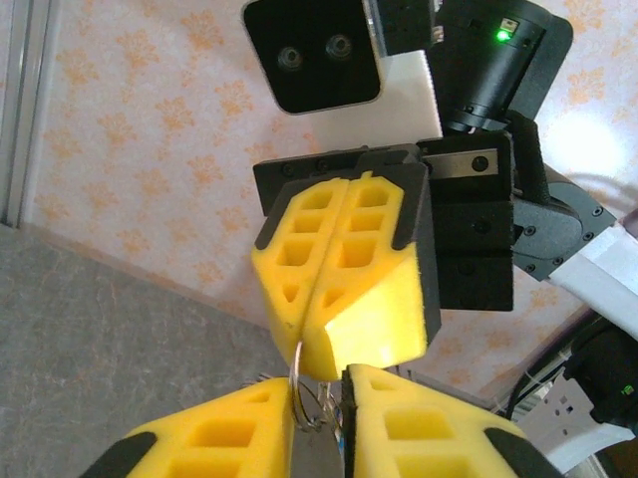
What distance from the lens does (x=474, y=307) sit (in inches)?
5.99

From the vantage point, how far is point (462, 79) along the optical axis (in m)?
0.194

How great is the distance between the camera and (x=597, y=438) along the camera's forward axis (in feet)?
1.221

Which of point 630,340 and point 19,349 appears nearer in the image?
point 630,340

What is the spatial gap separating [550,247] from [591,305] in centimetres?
10.0

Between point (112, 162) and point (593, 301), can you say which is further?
point (112, 162)

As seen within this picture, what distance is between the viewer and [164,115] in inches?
22.89

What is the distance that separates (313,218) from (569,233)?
17.1cm

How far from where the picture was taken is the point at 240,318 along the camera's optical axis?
71.4 centimetres

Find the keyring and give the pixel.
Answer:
(296,382)

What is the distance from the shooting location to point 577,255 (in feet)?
0.814

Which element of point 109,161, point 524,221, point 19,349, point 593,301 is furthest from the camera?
point 109,161

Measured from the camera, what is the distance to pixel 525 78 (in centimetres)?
19.9

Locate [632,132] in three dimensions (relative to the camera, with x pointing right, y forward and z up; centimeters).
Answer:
(47.0, 57.3, 15.8)

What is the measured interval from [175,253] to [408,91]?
63.5 cm

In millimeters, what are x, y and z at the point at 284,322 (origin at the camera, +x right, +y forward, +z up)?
(-7, 97, -20)

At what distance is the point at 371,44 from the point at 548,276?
0.208 metres

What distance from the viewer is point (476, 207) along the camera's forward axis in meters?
0.143
